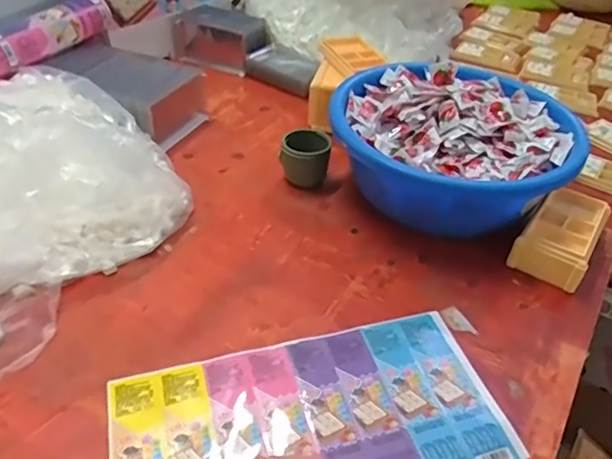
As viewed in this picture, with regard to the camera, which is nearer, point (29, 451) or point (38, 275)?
point (29, 451)

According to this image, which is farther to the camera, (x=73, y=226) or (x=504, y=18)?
(x=504, y=18)

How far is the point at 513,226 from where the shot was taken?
2.179 feet

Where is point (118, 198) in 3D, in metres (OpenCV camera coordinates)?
(-0.218, -0.036, 0.648)

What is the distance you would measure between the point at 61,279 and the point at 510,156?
55.2 cm

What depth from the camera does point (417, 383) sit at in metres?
0.518

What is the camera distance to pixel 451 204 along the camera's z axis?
0.613 metres

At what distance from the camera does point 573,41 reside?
1.160 m

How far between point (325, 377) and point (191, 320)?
150 mm

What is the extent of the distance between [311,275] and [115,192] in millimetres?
245

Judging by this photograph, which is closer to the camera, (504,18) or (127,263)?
(127,263)

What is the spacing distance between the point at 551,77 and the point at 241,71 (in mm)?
608

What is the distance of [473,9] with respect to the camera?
1370 mm

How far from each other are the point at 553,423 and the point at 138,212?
0.503 meters

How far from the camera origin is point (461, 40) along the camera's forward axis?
3.818ft

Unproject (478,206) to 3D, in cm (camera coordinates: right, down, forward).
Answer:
(19.6, -2.6, 61.0)

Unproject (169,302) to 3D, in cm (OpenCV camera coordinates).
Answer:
(-14.3, 7.7, 58.1)

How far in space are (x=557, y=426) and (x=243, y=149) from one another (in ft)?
1.815

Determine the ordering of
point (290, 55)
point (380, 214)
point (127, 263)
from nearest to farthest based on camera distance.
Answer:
point (127, 263) < point (380, 214) < point (290, 55)

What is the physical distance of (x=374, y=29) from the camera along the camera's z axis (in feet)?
3.332

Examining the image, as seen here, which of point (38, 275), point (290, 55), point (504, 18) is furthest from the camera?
point (504, 18)

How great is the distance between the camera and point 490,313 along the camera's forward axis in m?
0.592

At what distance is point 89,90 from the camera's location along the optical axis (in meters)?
0.758
